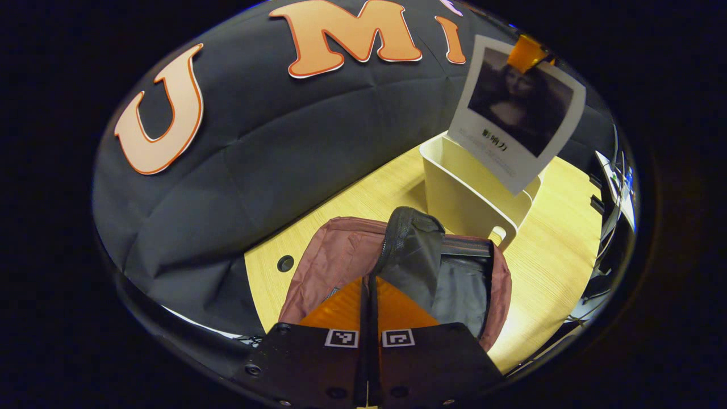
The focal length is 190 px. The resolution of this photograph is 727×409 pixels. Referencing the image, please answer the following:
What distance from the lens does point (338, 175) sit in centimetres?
50.4

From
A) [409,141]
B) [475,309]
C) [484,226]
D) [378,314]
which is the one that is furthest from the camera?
[409,141]

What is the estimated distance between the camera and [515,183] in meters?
0.196

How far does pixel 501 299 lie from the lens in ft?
0.666

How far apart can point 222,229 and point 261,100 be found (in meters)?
0.371

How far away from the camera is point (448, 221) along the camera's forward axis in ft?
1.248

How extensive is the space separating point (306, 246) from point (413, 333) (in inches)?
17.25

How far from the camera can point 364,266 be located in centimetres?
31.0

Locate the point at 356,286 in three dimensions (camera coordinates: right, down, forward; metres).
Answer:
(-0.004, 0.066, 0.125)

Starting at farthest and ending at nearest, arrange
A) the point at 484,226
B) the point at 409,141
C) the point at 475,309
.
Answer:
the point at 409,141, the point at 484,226, the point at 475,309

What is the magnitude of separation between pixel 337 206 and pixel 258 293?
0.372 metres

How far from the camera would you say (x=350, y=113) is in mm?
382

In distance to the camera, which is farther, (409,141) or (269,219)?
(409,141)

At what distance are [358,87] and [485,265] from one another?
0.504 m

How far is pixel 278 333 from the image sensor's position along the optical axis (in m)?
0.058

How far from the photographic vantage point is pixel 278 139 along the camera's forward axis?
0.334m

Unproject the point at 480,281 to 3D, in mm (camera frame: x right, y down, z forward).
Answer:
(210, 147, 247)

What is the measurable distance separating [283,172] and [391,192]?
30.6 centimetres

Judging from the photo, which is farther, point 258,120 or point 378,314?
point 258,120

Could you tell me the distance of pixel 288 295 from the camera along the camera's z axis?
269 mm

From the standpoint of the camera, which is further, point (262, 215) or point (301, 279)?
point (262, 215)

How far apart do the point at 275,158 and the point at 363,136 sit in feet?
0.778

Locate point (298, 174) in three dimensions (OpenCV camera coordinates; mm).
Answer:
(-157, -96, 424)
